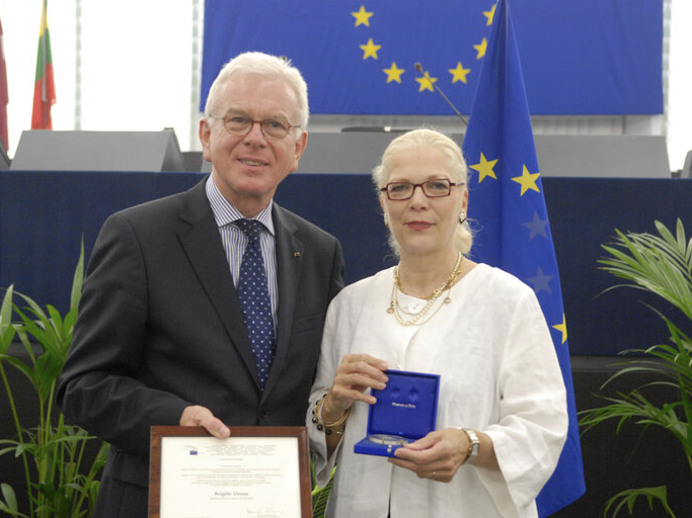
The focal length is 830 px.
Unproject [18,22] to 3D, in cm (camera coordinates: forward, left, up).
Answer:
(897, 352, 255)

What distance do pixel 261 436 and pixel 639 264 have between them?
175 centimetres

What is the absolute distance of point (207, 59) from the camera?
7918 millimetres

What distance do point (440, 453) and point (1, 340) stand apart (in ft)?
6.41

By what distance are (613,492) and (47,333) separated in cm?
230

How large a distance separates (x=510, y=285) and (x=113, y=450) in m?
0.91

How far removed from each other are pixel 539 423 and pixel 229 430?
2.04ft

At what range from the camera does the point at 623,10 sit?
768cm

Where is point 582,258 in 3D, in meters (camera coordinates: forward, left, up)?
(3.56, -1.01, 0.00)

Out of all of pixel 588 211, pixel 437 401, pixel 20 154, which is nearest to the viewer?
pixel 437 401

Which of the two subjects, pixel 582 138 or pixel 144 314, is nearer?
pixel 144 314

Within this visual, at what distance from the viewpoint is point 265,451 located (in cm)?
154

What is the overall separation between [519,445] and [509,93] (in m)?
1.51

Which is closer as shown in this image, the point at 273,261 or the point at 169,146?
the point at 273,261

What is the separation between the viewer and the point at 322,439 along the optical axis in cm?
180

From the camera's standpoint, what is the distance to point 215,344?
5.55 ft

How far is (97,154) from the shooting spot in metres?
4.83

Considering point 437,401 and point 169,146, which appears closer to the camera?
point 437,401

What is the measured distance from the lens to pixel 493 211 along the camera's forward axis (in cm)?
283

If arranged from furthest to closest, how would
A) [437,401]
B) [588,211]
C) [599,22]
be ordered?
[599,22] > [588,211] > [437,401]

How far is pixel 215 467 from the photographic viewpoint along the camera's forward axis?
1.50 m

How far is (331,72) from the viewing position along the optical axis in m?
7.87

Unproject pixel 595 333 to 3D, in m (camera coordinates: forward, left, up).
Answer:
(3.55, -1.06, -0.32)
